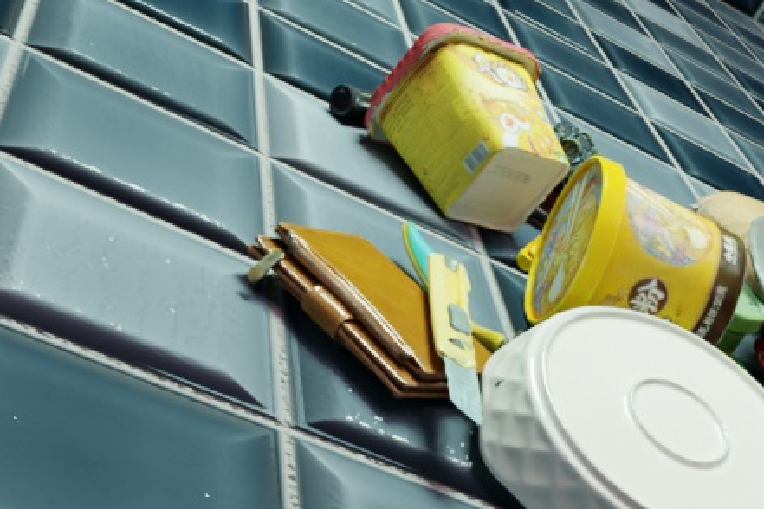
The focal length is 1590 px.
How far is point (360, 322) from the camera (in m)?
0.86
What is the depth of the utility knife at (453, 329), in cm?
87.0
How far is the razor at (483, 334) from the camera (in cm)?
97.4
